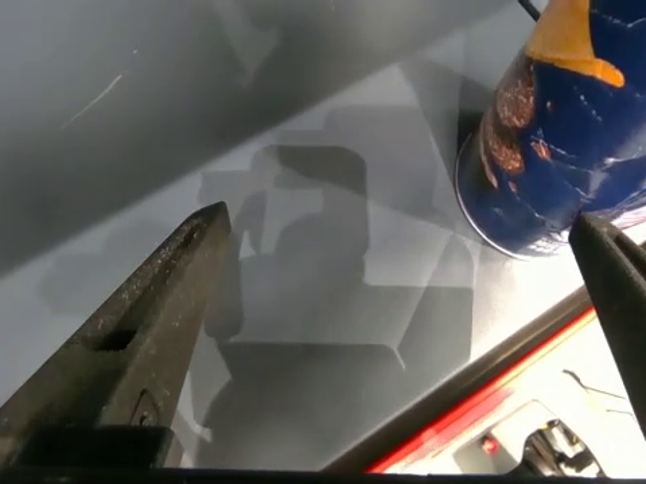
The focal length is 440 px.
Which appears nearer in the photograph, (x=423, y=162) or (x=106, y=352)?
(x=106, y=352)

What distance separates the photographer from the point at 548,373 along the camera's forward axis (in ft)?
0.53

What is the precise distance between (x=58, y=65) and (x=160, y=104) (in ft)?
0.15

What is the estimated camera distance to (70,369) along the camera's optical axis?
7.8cm

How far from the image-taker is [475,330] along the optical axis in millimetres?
164

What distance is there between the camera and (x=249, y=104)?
189mm

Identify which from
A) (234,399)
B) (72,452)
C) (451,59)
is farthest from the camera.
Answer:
(451,59)

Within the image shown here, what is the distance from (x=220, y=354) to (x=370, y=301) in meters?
0.06

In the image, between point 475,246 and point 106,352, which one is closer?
point 106,352

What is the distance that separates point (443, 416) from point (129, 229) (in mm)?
138

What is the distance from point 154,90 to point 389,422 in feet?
0.54

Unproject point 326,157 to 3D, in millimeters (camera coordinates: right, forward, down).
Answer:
(2, 182, -35)

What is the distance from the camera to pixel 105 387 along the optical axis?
0.244ft

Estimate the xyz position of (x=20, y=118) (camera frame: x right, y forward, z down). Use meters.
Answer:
(-0.121, 0.189, -0.050)

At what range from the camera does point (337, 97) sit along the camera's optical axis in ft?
0.62

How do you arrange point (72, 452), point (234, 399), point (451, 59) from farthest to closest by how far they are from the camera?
1. point (451, 59)
2. point (234, 399)
3. point (72, 452)

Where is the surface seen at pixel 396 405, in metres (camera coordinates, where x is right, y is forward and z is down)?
(0.027, 0.158, 0.060)

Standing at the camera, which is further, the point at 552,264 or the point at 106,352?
the point at 552,264

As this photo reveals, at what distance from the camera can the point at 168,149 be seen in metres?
0.18

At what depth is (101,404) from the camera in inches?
2.81

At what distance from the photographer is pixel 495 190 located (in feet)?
0.47

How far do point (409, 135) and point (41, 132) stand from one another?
0.15 meters
